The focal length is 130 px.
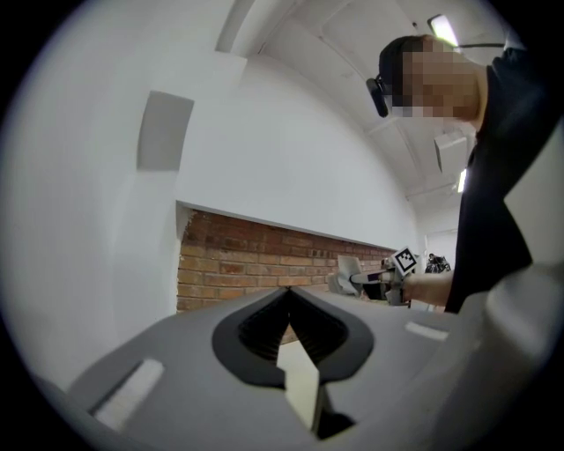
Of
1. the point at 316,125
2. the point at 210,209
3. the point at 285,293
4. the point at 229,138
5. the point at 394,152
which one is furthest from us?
the point at 394,152

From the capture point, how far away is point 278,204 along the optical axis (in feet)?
1.875

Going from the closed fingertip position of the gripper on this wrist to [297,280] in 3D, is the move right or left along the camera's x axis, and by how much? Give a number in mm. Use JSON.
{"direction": "right", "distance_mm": 81}

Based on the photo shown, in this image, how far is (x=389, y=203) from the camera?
147.4cm

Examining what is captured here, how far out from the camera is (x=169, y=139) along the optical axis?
0.879ft

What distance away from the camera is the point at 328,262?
88.2 cm

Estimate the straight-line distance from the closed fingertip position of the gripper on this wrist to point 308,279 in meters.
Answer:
0.740

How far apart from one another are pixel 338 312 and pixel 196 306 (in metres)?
0.632

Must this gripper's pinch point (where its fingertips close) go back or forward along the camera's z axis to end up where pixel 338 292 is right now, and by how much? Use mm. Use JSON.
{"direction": "forward", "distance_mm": 240}

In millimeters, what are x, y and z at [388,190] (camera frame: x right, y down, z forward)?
(1472, -486, 1530)

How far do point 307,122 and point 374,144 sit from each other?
1.635m

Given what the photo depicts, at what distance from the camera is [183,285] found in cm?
45.2

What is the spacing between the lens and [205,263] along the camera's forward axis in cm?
51.7

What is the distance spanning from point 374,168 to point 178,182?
72.42 inches

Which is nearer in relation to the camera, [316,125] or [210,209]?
[210,209]

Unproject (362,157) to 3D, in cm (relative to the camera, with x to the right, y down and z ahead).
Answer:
(86.2, -73.3, 120.5)

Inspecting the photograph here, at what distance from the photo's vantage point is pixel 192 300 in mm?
456

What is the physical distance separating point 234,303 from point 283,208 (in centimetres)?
52.0

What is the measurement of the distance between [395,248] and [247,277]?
68.88 inches

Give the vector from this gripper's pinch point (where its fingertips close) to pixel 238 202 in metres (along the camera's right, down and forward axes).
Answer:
(-0.171, -0.142, 0.372)

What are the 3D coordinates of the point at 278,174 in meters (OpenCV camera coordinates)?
(-0.018, -0.235, 0.592)

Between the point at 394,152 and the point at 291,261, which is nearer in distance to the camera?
the point at 291,261

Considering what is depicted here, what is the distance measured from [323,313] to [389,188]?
2260 mm

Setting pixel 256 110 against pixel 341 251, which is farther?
pixel 341 251

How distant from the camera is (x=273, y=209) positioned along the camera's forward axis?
1.823 ft

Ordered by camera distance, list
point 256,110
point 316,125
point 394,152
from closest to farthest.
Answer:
point 256,110 < point 316,125 < point 394,152

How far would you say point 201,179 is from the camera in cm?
41.9
